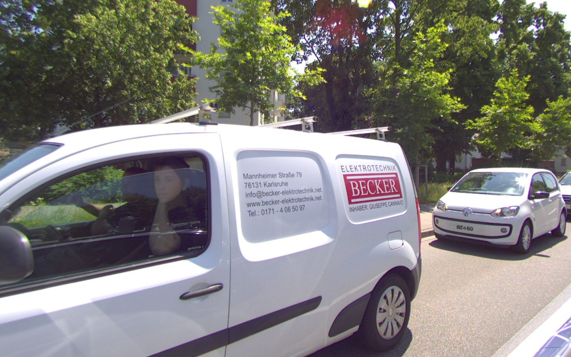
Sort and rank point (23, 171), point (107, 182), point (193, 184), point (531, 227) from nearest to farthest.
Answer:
1. point (23, 171)
2. point (107, 182)
3. point (193, 184)
4. point (531, 227)

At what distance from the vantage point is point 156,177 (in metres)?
1.79

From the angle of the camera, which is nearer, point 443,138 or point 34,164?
point 34,164

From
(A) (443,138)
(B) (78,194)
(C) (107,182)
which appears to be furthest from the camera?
(A) (443,138)

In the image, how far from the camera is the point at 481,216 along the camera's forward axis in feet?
20.0

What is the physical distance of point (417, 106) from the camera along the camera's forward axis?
1330 cm

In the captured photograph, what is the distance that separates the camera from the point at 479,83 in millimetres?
26542

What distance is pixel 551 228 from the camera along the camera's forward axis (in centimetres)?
684

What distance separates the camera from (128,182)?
1.70m

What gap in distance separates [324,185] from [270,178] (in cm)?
47

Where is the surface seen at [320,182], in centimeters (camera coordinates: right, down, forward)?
(25, 3, 248)

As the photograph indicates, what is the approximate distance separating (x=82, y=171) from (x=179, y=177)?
475 mm

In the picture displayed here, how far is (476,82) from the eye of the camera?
27369mm

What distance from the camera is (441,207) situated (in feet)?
22.9

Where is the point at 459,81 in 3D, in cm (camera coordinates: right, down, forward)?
(1246, -668, 2419)

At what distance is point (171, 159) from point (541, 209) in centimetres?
696

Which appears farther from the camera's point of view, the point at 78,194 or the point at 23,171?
the point at 78,194

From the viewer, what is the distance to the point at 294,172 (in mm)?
2372

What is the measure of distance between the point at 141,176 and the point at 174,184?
12.7 inches

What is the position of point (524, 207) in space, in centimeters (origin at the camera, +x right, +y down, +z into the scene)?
(417, 48, 598)

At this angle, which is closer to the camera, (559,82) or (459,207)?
(459,207)

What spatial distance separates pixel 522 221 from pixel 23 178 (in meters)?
6.77

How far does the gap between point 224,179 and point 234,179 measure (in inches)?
5.1
